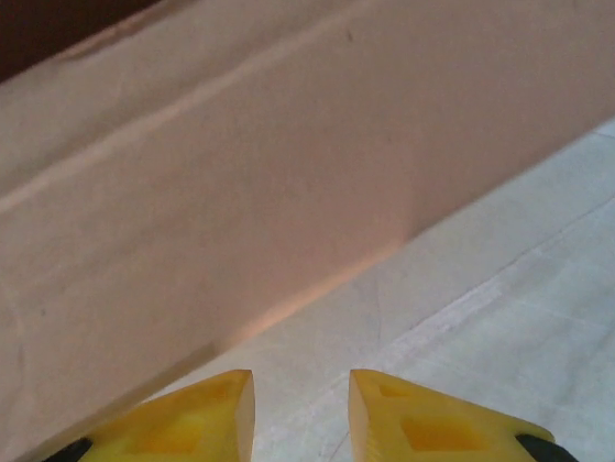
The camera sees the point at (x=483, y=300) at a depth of 16.4 centimetres.
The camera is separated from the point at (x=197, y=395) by 7.7 centimetres.
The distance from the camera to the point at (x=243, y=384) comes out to 8.1 centimetres.
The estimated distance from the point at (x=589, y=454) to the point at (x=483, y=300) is 7.7 centimetres.
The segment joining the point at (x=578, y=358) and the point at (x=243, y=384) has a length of 14.8 centimetres.
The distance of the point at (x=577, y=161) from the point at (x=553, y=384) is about 8.7 centimetres.
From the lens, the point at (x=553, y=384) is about 16.8 centimetres away.
